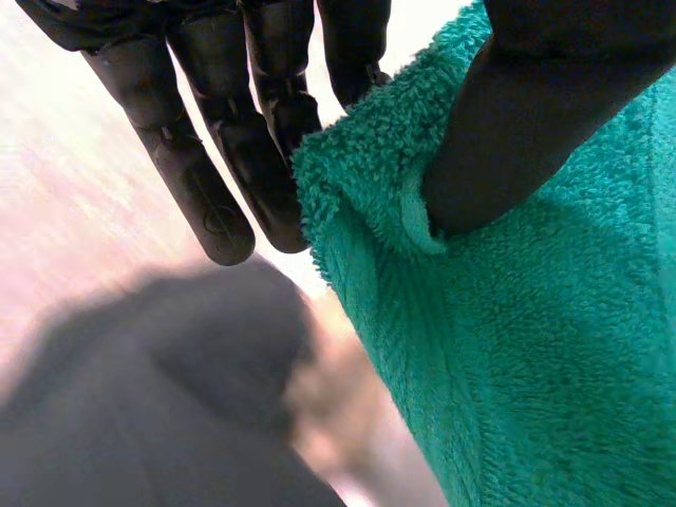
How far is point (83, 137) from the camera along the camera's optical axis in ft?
1.623

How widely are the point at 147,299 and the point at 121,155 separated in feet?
1.036

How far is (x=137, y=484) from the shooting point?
14.8 centimetres

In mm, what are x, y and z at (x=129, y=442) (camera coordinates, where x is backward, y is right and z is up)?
(-161, -82, -73)

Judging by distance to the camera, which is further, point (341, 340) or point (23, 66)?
point (23, 66)

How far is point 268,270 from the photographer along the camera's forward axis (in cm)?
33.5

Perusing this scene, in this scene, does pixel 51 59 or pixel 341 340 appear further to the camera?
pixel 51 59

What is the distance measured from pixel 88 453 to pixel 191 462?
4.1 centimetres

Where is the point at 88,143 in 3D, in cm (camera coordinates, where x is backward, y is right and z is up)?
(-49.7, -30.3, 13.8)

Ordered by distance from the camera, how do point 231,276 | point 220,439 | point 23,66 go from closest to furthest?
1. point 220,439
2. point 231,276
3. point 23,66

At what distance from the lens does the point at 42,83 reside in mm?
467

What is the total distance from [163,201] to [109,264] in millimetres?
107

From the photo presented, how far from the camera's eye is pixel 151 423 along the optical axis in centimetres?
16.7

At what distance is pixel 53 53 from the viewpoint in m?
0.465

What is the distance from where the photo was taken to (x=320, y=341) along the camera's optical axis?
0.298 metres

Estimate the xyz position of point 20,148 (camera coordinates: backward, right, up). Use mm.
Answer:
(-471, -365, 125)

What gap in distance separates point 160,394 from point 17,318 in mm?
456

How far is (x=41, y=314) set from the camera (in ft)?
1.687

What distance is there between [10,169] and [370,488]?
51.4 centimetres

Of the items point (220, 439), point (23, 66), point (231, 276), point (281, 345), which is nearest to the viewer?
point (220, 439)

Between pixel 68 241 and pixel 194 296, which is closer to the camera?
pixel 194 296

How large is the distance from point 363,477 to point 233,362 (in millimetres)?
107

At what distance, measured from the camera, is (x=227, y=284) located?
0.289 m
